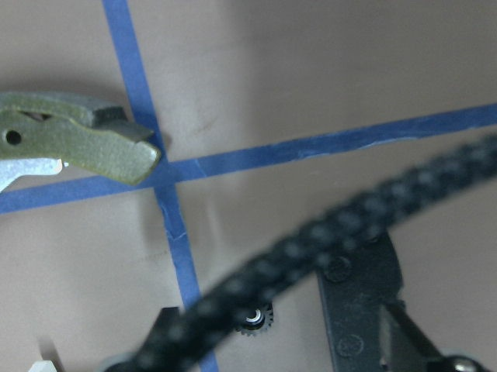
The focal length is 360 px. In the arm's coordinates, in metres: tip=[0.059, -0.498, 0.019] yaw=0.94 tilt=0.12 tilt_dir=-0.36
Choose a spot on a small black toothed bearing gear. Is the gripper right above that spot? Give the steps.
Small black toothed bearing gear: at (258, 323)
Where the gripper would land: (273, 290)
Error right in the image ≈ -0.008 m
Error up in the image ≈ -0.021 m
Image right, in the arm's axes = (cos(yaw), sin(yaw)) = (cos(0.94), sin(0.94)) = (0.590, 0.808)
Image up, in the arm's axes = (-sin(yaw), cos(yaw)) = (-0.808, 0.590)
Move = error right · image right + error up · image up = -0.008 · (0.590, 0.808) + (-0.021) · (-0.808, 0.590) = (0.012, -0.019) m
Goal = tip + move = (0.059, -0.498) + (0.012, -0.019) = (0.071, -0.517) m
Length of the move = √(0.012² + (-0.019)²) = 0.022 m
Lined up (within 0.02 m)? 0.022 ≥ 0.02, so no
